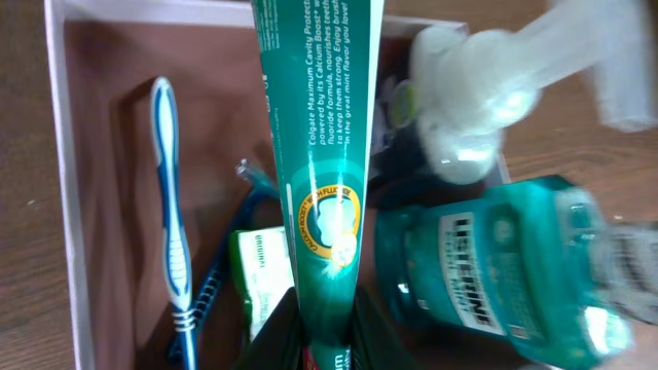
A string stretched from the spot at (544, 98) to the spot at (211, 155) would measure 13.6 inches.
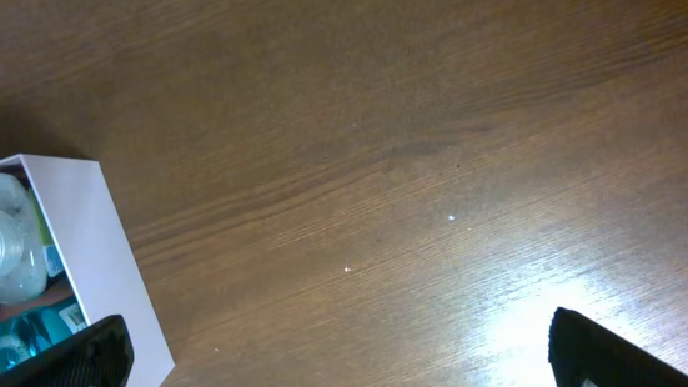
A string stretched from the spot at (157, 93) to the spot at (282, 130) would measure 4.4 inches.
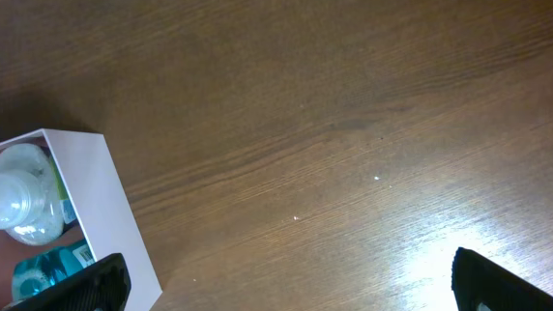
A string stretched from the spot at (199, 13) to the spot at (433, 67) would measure 10.7 inches.
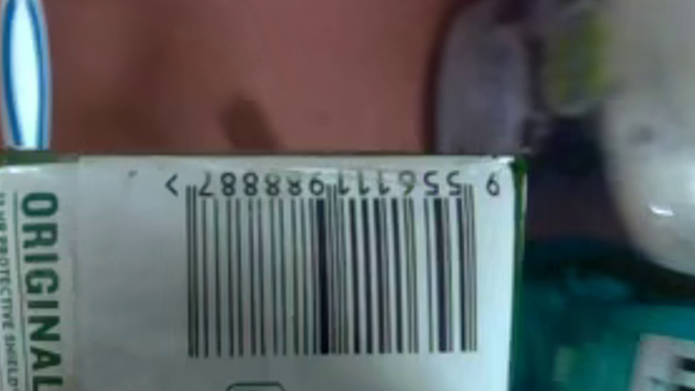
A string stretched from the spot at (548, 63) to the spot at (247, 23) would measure 3.7 inches.
